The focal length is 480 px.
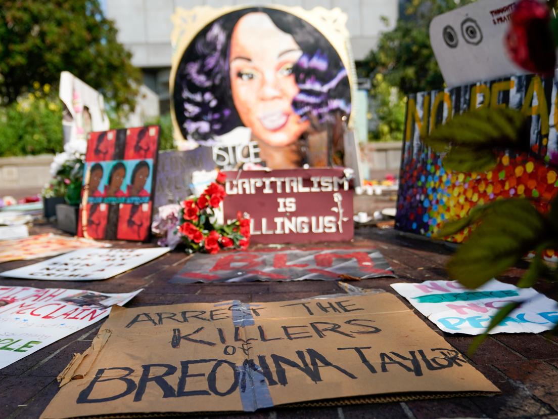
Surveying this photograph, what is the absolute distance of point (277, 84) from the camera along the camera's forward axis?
783cm

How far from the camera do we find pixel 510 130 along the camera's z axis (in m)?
0.71

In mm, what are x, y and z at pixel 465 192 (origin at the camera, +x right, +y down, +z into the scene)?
(1236, -116, 3194)

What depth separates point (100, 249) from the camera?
3511mm

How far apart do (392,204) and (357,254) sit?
2.98 meters

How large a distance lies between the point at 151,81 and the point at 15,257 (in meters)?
19.1

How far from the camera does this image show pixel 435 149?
0.79 m

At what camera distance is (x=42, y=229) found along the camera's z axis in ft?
15.5

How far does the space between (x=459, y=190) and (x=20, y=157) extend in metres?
10.3

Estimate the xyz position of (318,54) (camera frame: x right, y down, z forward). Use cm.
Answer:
(64, -250, 771)

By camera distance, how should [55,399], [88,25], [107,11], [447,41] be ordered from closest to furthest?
[55,399] → [447,41] → [88,25] → [107,11]

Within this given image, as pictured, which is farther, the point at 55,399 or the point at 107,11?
the point at 107,11

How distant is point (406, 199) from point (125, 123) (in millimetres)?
12082

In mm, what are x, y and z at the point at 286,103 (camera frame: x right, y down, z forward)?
(127, -1742, 7852)

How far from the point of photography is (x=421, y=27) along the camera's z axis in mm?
14969

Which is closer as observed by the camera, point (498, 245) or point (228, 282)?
point (498, 245)

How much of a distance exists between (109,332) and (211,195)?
6.14 feet

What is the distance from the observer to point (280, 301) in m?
2.05

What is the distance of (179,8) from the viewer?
782cm

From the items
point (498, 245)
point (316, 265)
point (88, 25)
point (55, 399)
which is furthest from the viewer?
point (88, 25)

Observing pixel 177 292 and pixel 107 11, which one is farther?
pixel 107 11

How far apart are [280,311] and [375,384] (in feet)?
2.16

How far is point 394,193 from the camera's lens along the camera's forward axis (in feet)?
24.0
